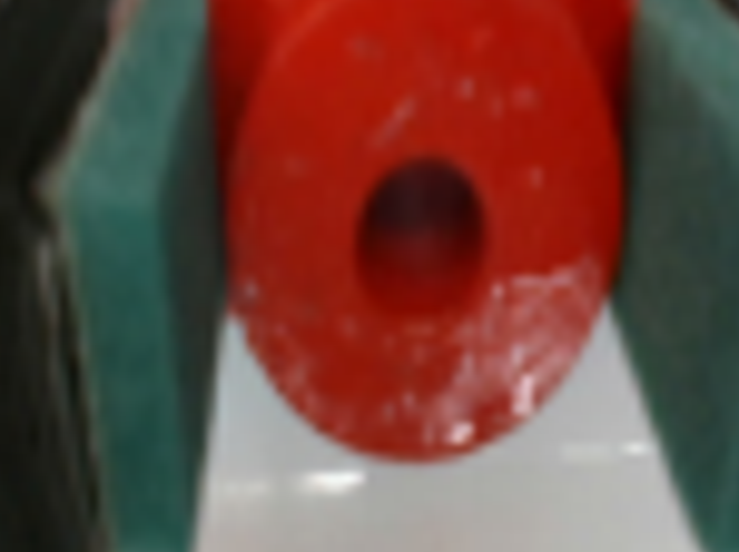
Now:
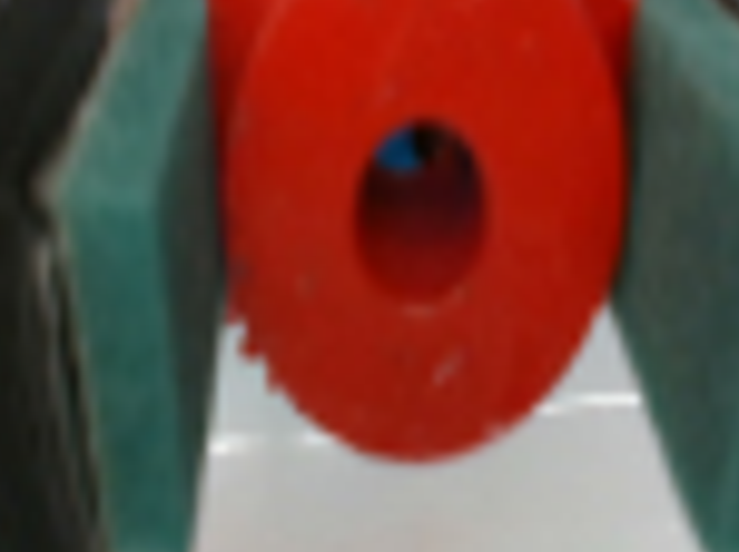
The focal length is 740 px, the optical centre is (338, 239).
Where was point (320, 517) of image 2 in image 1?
[343, 537]
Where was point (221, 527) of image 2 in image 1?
[243, 549]
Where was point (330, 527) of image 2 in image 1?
[353, 546]
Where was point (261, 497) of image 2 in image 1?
[283, 519]
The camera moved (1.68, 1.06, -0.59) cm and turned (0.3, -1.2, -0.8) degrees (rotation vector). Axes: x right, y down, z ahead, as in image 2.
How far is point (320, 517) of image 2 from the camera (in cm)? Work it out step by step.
Match in image 1: (343, 537)
Lens distortion: too large to triangulate
Depth ≈ 35.8 cm
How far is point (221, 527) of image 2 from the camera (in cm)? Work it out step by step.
Match in image 1: (243, 549)
Lens distortion: too large to triangulate
Depth ≈ 35.5 cm
